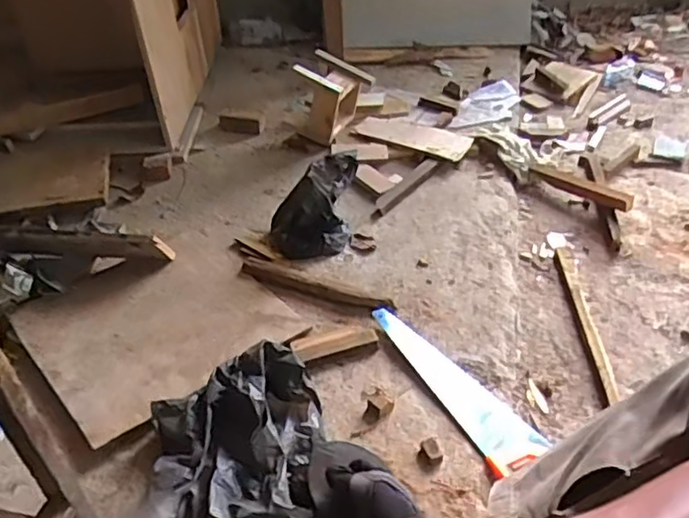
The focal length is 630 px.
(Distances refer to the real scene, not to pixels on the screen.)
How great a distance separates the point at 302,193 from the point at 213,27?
1.01 metres

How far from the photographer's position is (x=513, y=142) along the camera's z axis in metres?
1.43

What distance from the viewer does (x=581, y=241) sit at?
125.7cm

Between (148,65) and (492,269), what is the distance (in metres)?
0.90

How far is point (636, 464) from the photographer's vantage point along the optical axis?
0.59 m

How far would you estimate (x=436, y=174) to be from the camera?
1.37 meters

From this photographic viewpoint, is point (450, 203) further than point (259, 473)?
Yes

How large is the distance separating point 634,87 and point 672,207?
581mm

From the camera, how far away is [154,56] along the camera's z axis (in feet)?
4.73

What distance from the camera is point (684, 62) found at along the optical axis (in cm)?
184.0

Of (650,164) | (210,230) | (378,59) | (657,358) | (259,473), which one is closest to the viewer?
(259,473)

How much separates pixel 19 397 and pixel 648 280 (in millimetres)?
1052

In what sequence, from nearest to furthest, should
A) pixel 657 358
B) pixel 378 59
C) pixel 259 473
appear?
pixel 259 473 → pixel 657 358 → pixel 378 59

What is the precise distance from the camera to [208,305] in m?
1.11

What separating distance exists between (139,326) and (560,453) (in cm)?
70.5

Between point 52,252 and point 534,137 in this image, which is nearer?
point 52,252

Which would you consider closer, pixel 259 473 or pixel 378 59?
pixel 259 473

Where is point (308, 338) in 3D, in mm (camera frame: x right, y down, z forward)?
(-59, 131, 1040)

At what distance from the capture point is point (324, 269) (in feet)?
3.85

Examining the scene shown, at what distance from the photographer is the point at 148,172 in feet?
4.73

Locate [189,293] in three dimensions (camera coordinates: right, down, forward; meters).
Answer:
(-0.281, 0.062, 1.144)

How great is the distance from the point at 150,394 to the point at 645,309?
84.9 cm

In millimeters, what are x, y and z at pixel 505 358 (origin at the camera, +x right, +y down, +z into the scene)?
(259, 160, 1019)
